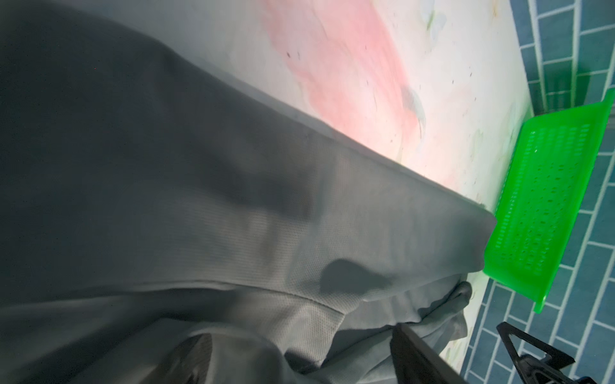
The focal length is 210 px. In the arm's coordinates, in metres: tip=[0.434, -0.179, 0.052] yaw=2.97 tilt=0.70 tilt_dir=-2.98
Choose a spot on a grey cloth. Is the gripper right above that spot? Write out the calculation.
Grey cloth: at (189, 205)
Going straight down, the gripper lands at: (267, 300)
Error right in the image ≈ -0.030 m
Error up in the image ≈ 0.052 m
Image right, in the arm's axes = (cos(yaw), sin(yaw)) = (cos(2.97), sin(2.97)) = (-0.985, 0.171)
Image up, in the arm's axes = (-sin(yaw), cos(yaw)) = (-0.171, -0.985)
Move = error right × image right + error up × image up = -0.030 × (-0.985, 0.171) + 0.052 × (-0.171, -0.985) = (0.021, -0.056) m
New position = tip + move = (0.434, -0.179) + (0.021, -0.056) = (0.455, -0.235) m
Length of the move = √(0.021² + (-0.056)²) = 0.060 m
Lined up (within 0.02 m)? 0.060 ≥ 0.02, so no
